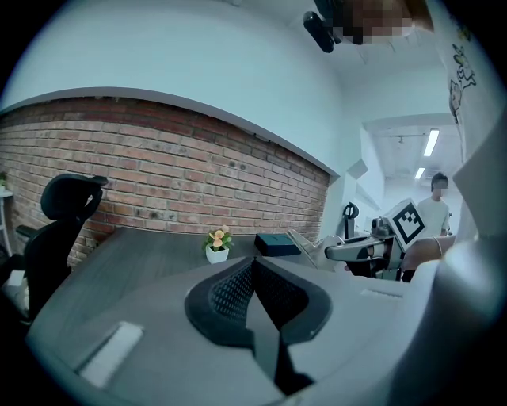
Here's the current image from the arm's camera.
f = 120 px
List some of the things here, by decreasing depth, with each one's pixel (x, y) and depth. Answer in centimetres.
1. dark teal box: [272, 245]; 56.0 cm
2. potted flower: [218, 243]; 39.9 cm

